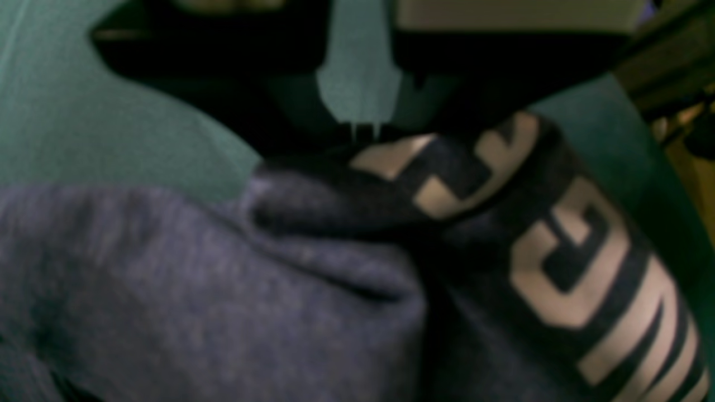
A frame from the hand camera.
Operator: Under 2 cm from the camera, the surface at (115, 28)?
(a) No
(b) Yes
Robot: a
